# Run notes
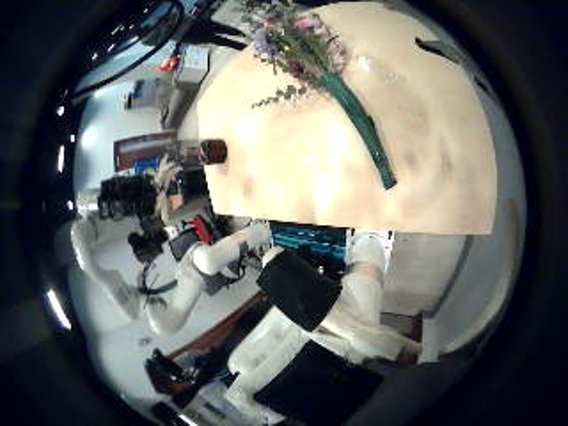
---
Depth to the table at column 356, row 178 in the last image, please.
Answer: 28.6 centimetres
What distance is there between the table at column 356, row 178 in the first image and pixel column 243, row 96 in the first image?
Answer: 49.9 centimetres
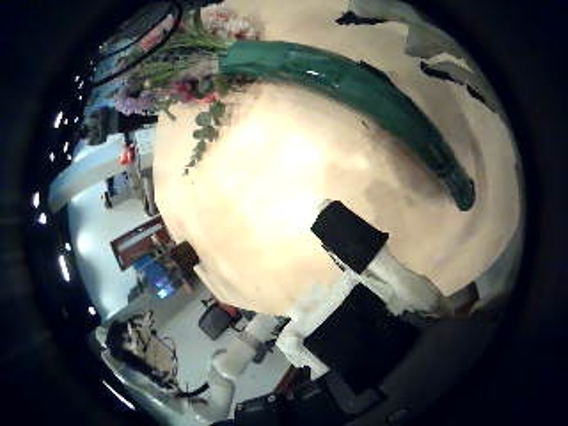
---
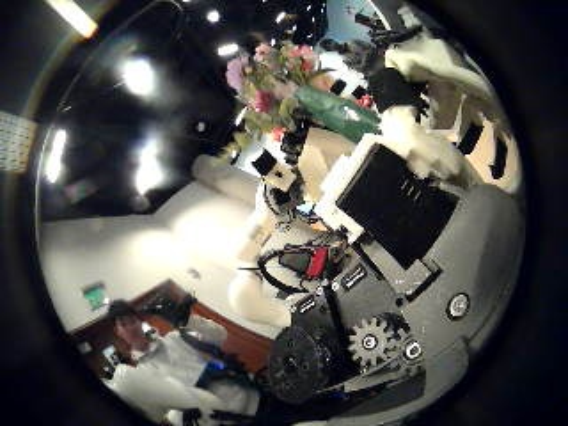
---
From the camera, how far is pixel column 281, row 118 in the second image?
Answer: 13.1 centimetres
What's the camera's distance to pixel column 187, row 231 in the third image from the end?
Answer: 207.4 centimetres
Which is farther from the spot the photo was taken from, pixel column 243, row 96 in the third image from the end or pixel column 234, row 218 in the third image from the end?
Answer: pixel column 234, row 218 in the third image from the end
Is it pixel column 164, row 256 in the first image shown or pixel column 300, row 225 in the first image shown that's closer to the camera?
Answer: pixel column 300, row 225 in the first image shown
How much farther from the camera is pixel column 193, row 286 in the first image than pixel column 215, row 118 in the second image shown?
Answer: 20.1 centimetres
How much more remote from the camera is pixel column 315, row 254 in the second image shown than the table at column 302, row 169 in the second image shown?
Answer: 3.8 centimetres
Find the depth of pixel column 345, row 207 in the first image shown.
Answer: 32.3 centimetres
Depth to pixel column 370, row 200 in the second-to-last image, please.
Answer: 12.0 centimetres
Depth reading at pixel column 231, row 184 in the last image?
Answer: 259.7 centimetres
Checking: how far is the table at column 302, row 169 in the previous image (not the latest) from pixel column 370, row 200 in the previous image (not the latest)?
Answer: 7.8 centimetres
